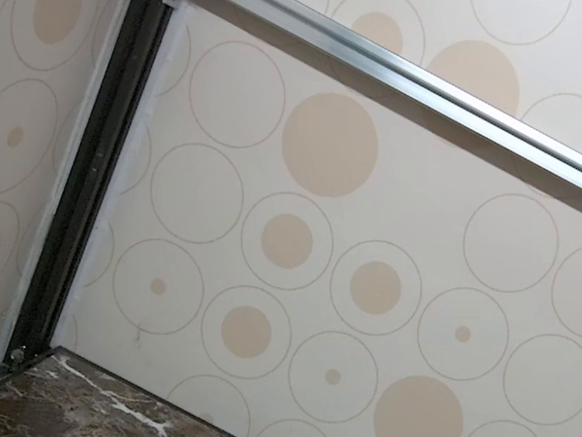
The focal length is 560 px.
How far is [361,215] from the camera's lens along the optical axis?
0.617 metres

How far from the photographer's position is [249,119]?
2.064 feet

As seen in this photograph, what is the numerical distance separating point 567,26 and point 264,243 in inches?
15.49

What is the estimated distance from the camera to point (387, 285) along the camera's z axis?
0.621 m

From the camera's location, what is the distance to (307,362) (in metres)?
0.652

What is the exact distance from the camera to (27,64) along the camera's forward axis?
0.525 metres

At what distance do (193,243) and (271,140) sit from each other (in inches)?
5.64

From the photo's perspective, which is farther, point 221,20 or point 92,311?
point 92,311

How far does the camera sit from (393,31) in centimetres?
58.0

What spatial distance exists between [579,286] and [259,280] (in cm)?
36.3

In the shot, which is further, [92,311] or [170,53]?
[92,311]

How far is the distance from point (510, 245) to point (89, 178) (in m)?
0.460

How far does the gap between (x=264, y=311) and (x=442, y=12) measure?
1.197 ft

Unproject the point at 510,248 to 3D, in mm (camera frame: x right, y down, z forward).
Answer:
(245, 31, 583)

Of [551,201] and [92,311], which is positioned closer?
[551,201]

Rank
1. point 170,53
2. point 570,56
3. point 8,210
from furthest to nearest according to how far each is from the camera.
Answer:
point 170,53
point 8,210
point 570,56

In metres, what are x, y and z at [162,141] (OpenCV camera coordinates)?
(-0.134, -0.079, 0.654)

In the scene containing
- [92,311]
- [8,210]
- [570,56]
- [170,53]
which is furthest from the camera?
[92,311]

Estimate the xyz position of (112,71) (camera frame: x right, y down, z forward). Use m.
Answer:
(-0.175, -0.140, 0.621)

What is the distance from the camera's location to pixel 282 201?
634mm

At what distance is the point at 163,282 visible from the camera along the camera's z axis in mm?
676

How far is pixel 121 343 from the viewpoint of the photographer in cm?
69.5

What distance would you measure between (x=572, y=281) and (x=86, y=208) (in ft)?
1.766
